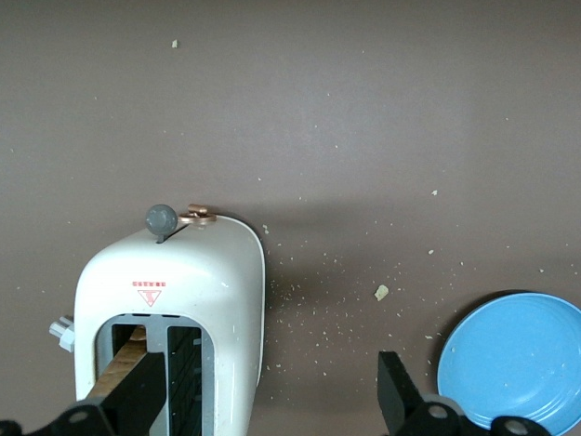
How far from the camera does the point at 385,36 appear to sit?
1.271ft

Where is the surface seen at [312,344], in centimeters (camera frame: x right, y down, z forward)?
(2.7, 15.5, 43.7)

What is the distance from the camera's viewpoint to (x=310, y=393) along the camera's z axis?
446 mm

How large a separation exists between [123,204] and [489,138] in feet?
1.389

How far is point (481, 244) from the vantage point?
41.9 cm

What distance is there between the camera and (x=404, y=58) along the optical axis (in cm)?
39.1

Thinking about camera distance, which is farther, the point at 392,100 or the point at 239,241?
the point at 392,100

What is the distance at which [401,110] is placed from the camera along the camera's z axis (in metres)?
0.398

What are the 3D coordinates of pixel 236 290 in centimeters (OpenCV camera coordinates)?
(-4.1, 5.5, 27.2)

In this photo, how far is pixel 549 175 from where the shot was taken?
16.04 inches

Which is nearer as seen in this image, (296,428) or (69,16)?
(69,16)

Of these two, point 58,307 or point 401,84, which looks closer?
point 401,84

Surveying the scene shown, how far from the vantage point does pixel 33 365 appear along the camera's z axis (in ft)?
1.447

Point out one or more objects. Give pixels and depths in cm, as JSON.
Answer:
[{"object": "toaster", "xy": [228, 294], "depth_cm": 26.4}, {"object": "blue plate", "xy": [516, 363], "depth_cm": 43.4}]

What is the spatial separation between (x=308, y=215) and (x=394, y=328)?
175 mm

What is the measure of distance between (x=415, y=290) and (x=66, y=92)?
455mm

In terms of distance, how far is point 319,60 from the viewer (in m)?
0.391

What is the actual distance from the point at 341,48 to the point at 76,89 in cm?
29.2
